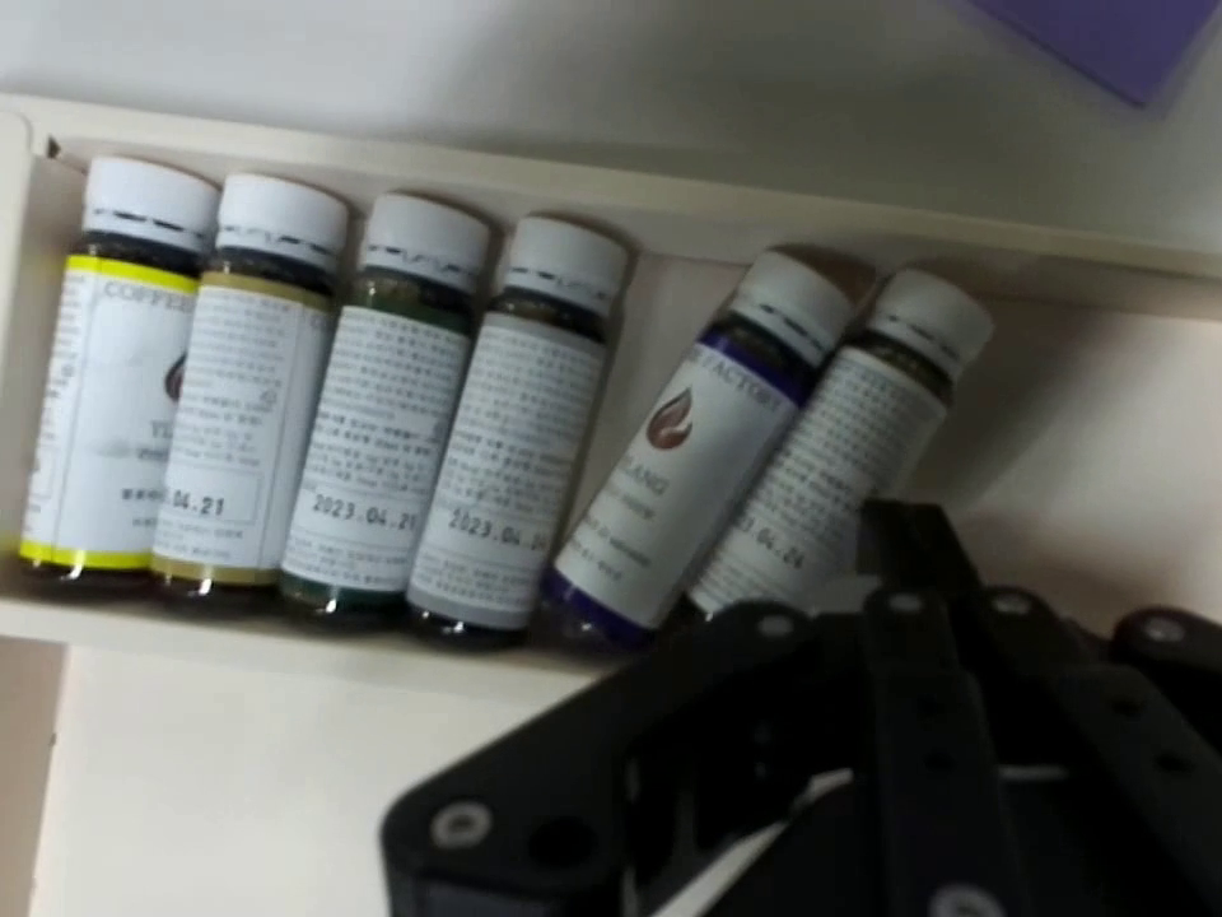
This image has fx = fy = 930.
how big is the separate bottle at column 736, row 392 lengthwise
7.5 cm
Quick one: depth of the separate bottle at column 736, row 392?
16.1 cm
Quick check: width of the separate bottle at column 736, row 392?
2.1 cm
